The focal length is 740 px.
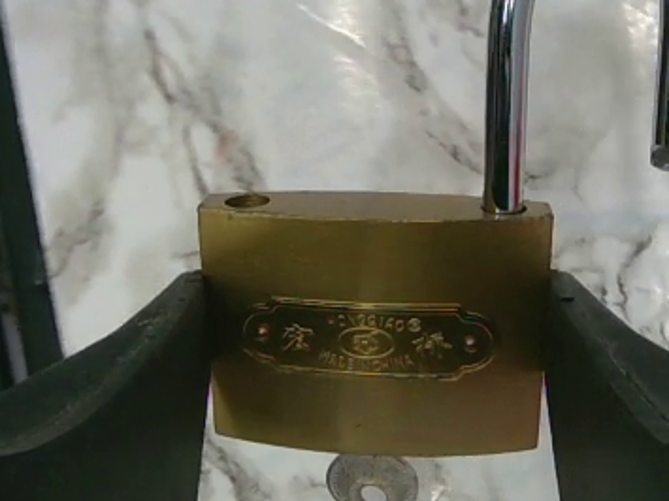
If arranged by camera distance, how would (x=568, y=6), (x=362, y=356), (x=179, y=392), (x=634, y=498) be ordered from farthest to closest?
1. (x=568, y=6)
2. (x=362, y=356)
3. (x=179, y=392)
4. (x=634, y=498)

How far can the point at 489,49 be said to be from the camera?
0.127 meters

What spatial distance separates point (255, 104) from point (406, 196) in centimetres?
15.5

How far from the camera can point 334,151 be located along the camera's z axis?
27.9 centimetres

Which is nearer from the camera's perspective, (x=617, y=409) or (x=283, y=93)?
(x=617, y=409)

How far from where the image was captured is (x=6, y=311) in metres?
0.350

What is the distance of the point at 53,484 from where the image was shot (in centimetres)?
8.0

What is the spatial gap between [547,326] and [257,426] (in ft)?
0.198

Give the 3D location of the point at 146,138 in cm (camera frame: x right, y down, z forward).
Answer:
(-7.5, -4.6, 30.5)

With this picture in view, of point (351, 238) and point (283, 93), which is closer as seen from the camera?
point (351, 238)

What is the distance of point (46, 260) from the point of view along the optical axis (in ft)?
1.103

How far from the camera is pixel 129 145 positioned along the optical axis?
1.010 ft

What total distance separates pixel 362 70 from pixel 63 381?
0.640ft

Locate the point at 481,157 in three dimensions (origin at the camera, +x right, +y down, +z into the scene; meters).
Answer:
(0.053, -0.034, 0.261)

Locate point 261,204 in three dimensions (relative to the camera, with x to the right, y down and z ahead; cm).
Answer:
(-1.4, -0.9, 14.6)

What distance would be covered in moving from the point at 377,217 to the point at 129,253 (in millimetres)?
206

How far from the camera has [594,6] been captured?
0.239 m

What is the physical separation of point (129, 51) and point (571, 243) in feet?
0.618

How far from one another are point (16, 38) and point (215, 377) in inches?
9.14

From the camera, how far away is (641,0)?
9.19 inches

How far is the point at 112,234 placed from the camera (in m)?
0.318

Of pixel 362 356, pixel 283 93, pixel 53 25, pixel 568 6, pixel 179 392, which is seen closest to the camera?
pixel 179 392

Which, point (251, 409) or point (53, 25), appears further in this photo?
point (53, 25)
